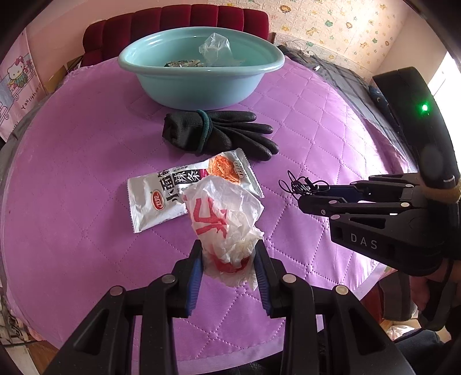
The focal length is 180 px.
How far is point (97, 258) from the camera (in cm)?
15.1
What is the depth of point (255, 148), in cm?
20.9
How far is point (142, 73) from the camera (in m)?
0.149
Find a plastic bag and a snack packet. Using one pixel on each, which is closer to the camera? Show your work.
Plastic bag: pixel (224, 213), depth ≈ 9.9 cm
Snack packet: pixel (156, 201), depth ≈ 17.1 cm
Compare the depths: 9.9 < 17.1
Closer: plastic bag
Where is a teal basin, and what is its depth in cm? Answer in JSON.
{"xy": [189, 89], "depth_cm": 19.0}
